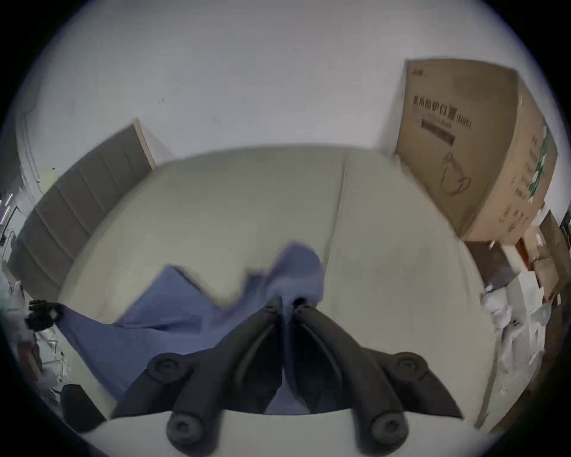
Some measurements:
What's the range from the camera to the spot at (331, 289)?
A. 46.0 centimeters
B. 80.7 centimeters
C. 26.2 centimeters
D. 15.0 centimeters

C.

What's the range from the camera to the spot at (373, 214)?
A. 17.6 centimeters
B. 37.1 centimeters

B.

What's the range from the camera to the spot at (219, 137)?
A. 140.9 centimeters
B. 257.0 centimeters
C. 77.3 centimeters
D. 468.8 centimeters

C.

